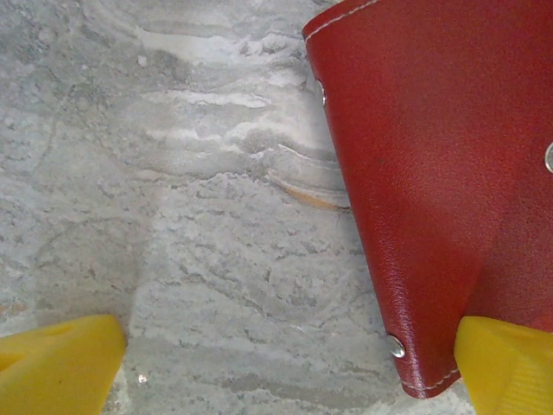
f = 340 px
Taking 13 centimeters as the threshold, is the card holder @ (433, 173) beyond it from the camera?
No
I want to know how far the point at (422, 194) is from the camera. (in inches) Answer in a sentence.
In camera coordinates, the point at (422, 194) has a depth of 3 inches.
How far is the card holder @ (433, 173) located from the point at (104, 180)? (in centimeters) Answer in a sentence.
The actual distance between the card holder @ (433, 173) and the point at (104, 180) is close to 8 centimeters.
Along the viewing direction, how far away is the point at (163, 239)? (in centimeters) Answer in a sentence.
In this image, the depth of the point at (163, 239) is roughly 9 centimeters.
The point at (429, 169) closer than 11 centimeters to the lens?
Yes
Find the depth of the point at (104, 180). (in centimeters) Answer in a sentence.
The point at (104, 180) has a depth from the camera of 9 centimeters.
